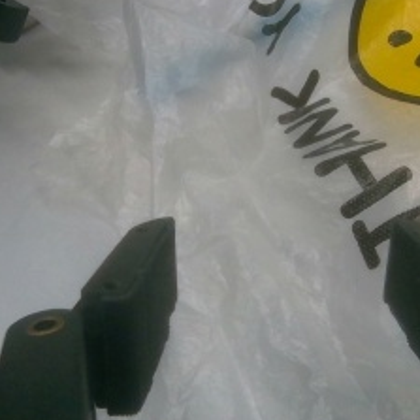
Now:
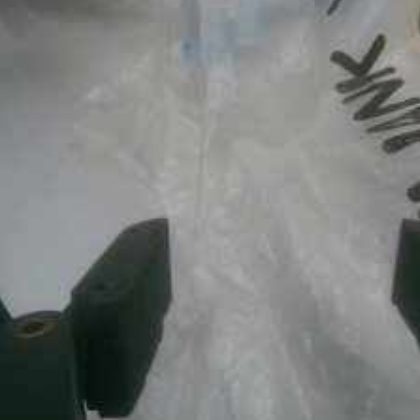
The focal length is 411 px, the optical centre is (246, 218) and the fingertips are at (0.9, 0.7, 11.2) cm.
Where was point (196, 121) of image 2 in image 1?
[149, 158]
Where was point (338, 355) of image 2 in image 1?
[284, 365]
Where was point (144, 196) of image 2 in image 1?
[106, 232]
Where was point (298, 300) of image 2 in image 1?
[248, 317]
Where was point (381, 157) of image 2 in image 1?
[315, 180]
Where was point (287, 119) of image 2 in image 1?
[231, 151]
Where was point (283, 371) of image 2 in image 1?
[237, 385]
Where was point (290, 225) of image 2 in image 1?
[238, 248]
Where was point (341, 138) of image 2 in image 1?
[282, 165]
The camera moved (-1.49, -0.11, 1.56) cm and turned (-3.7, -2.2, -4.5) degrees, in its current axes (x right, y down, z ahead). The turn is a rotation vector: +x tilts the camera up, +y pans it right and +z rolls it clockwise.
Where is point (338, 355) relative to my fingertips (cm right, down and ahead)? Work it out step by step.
In image 1: (284, 365)
Lens distortion: small
Corrected for the turn = (284, 365) rotated by (3.7, 2.2, 4.5) degrees = (289, 339)
Parallax in x = 289 - 338 = -49 px
Pixels from centre = 289 - 246 = 43 px
Depth = (focal length * move right - pixels from centre * move ahead) / parallax = (411 * (-1.49) - 43 * 1.56) / (-49) = (-612.39 - 67.08) / (-49) = -679.47 / (-49) = 13.9 cm
Right of the camera = (x - centre x) * depth / focal length = (338 - 246) * 13.9 / 411 = 3.1 cm
Down from the camera = (y - centre y) * depth / focal length = (355 - 218) * 13.9 / 411 = 4.6 cm
From the fingertips = (right, down, depth) - fingertips = (3.1, 4.6, 13.9) - (0.9, 0.7, 11.2) = (2.2, 3.9, 2.7) cm
Between the fingers? no
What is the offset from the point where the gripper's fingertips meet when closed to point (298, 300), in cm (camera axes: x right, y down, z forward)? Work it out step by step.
In image 1: (248, 317)
Lens distortion: small
Corrected for the turn = (248, 317) rotated by (3.7, 2.2, 4.5) degrees = (257, 290)
Parallax in x = 257 - 298 = -41 px
Pixels from centre = 257 - 246 = 11 px
Depth = (focal length * move right - pixels from centre * move ahead) / parallax = (411 * (-1.49) - 11 * 1.56) / (-41) = (-612.39 - 17.16) / (-41) = -629.55 / (-41) = 15.4 cm
Right of the camera = (x - centre x) * depth / focal length = (298 - 246) * 15.4 / 411 = 1.9 cm
Down from the camera = (y - centre y) * depth / focal length = (300 - 218) * 15.4 / 411 = 3.1 cm
From the fingertips = (right, down, depth) - fingertips = (1.9, 3.1, 15.4) - (0.9, 0.7, 11.2) = (1.0, 2.4, 4.2) cm
Between the fingers? no
